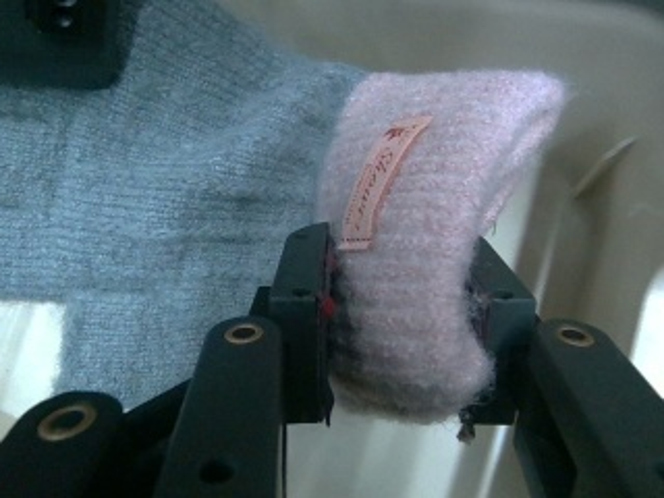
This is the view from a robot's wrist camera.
The camera sees the grey knitted glove located at (119, 196) at a depth of 12.4 centimetres.
Between the pink cuff located at (440, 239) and the grey knitted glove located at (119, 196), the distance is 8.8 centimetres.
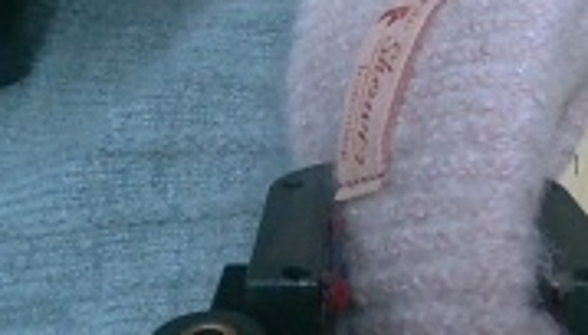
The camera sees the knitted glove located at (93, 188) at a depth of 13.7 centimetres.
Between the spot at pixel (146, 54) and the knitted glove located at (93, 188), the distance is 3.5 centimetres.
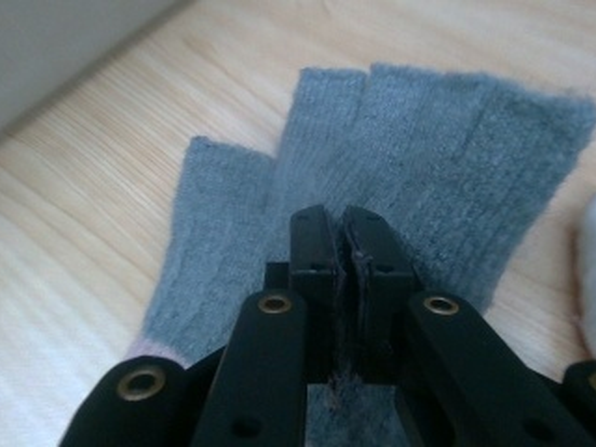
The camera sees the spot at pixel (520, 79) at a depth of 18.4 centimetres.
Between the spot at pixel (365, 343) and the spot at pixel (520, 79), the distance is 16.6 centimetres.
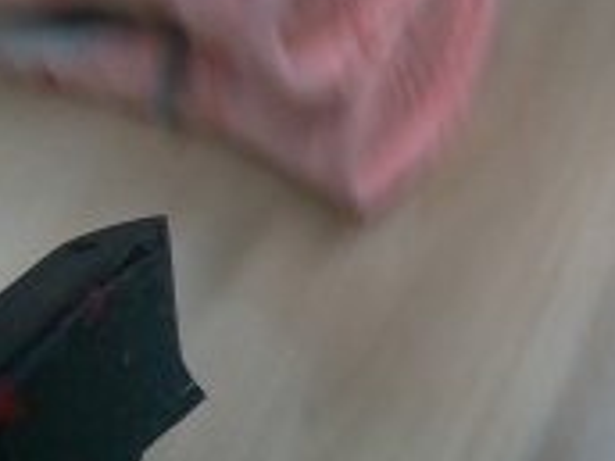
The camera sees the spot at pixel (130, 201) at a depth of 20.5 centimetres.
Between the spot at pixel (473, 352) and the spot at pixel (312, 116), the distance is 6.4 centimetres.
